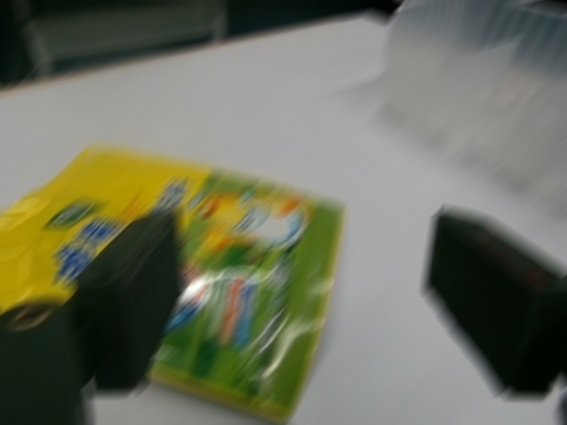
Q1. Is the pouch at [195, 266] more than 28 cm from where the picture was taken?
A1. nope

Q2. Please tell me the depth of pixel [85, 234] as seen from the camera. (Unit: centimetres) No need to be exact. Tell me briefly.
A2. 21 cm or so.

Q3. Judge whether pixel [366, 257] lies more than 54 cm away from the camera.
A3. nope

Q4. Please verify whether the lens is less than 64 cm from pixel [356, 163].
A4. yep

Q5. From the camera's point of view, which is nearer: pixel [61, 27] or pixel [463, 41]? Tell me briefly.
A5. Looks like pixel [463, 41].

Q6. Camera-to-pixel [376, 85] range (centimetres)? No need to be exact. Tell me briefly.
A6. I'd say 43 cm.

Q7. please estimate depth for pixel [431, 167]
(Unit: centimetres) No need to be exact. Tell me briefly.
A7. About 32 cm.

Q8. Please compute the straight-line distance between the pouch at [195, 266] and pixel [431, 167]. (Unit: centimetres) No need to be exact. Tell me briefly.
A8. Roughly 22 cm in a straight line.

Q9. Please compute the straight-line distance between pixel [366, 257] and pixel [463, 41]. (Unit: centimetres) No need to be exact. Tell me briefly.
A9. 30 cm or so.

